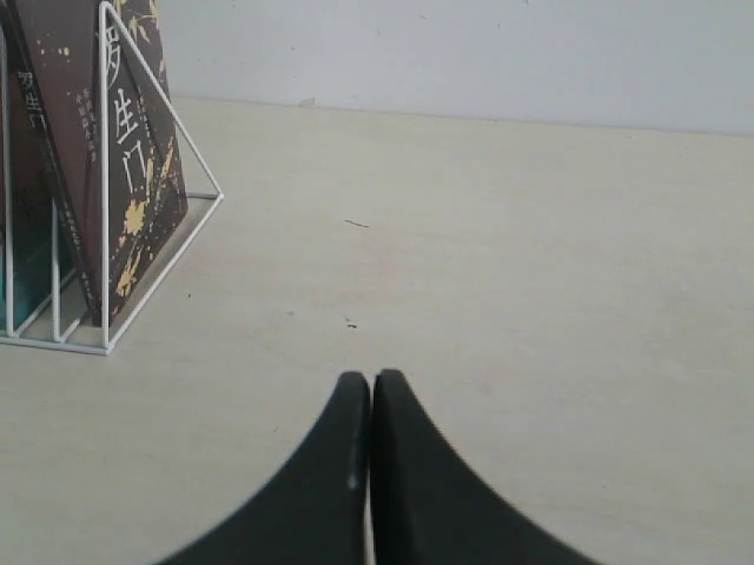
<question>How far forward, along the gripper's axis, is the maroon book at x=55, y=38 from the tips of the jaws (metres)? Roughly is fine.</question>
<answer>0.21 m</answer>
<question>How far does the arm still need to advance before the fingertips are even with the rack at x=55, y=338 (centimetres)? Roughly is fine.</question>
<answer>23 cm</answer>
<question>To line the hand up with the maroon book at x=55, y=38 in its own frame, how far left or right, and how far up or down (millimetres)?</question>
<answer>157 mm to the left; 73 mm up</answer>
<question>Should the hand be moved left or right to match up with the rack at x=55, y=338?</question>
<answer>left</answer>
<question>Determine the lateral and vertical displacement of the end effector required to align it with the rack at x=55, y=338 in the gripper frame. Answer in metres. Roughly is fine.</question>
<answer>0.20 m to the left; 0.11 m down</answer>
